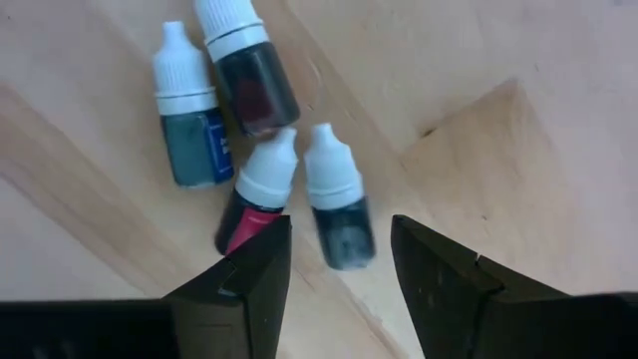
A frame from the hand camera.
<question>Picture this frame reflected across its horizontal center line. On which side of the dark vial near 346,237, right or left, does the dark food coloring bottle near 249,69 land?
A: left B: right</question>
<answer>A</answer>
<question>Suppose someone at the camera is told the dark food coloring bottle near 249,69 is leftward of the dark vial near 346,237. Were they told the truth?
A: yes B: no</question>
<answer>A</answer>
